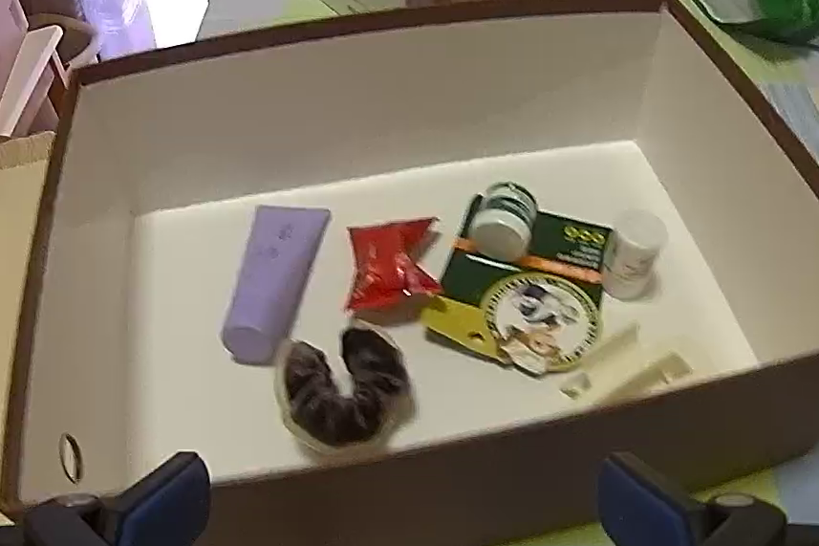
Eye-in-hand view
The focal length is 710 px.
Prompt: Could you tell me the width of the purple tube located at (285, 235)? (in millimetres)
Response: Around 36 millimetres

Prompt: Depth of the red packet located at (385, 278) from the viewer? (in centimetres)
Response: Around 36.3 centimetres

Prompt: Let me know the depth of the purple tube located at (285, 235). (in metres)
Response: Around 0.394 metres

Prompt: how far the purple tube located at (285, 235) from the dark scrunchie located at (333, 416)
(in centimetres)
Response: Around 12.9 centimetres

